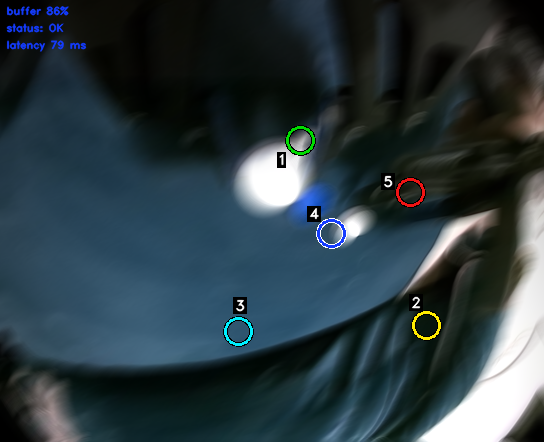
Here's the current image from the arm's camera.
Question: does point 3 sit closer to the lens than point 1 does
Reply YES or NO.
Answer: NO.

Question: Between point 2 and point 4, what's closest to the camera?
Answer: Point 4.

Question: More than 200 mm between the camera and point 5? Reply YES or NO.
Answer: NO.

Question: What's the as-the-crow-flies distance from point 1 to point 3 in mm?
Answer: 234 mm.

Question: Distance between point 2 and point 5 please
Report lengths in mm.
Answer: 359 mm.

